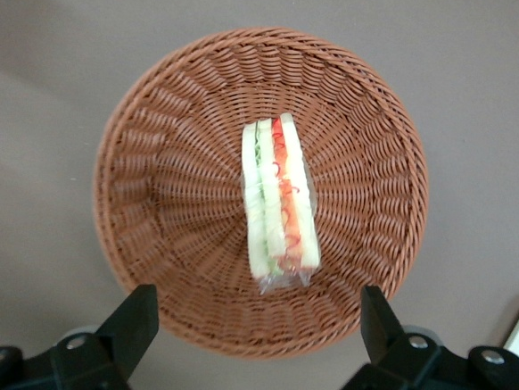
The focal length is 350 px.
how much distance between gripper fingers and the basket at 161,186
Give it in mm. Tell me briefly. I estimate 212 mm.
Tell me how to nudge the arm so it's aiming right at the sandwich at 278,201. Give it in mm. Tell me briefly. Move the gripper 6 mm right and 23 mm up.
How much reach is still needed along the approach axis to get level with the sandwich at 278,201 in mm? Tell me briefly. The sandwich at 278,201 is 91 mm ahead.
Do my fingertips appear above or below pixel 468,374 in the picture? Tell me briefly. The fingertips appear above pixel 468,374 in the picture.
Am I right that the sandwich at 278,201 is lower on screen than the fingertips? No.
